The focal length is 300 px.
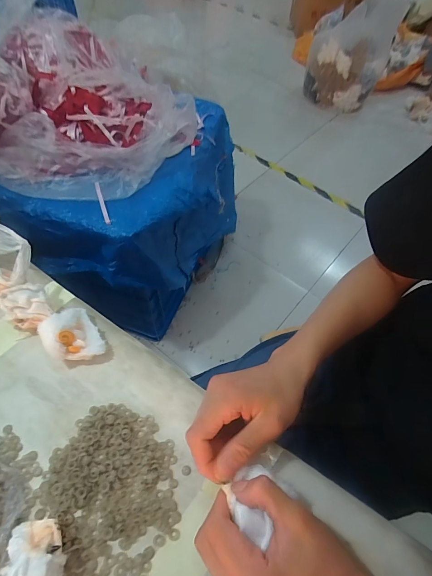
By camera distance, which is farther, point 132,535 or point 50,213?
point 50,213

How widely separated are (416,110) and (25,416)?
8.516 feet

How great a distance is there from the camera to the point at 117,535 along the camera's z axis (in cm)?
25.1

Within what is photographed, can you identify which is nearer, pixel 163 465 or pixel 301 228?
pixel 163 465

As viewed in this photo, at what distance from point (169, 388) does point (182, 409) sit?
0.091 feet

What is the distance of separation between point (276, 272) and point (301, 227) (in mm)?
302

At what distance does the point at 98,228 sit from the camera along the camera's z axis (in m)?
0.715

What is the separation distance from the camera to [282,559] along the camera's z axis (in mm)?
191

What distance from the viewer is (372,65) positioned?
202.0 centimetres

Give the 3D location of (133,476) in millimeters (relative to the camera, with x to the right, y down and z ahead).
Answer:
(-78, 180, 276)

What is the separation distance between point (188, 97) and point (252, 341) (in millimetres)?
796

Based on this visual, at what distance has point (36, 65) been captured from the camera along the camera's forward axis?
85.7cm

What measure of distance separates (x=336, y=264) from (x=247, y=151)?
819 mm

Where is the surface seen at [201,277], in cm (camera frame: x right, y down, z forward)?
(-5.8, -4.0, 129.0)

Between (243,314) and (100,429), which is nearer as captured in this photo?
(100,429)

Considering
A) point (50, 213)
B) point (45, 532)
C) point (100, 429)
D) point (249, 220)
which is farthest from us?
point (249, 220)

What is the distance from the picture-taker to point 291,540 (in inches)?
7.81

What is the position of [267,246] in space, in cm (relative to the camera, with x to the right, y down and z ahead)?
(24.0, -18.6, 143.1)

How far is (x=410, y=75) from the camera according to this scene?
2.183 meters

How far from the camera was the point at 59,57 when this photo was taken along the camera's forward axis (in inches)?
33.91

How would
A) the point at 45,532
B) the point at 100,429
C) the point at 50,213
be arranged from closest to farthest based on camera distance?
the point at 45,532, the point at 100,429, the point at 50,213

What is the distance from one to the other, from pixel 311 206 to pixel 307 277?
39.5cm

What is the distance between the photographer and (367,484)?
0.350 m
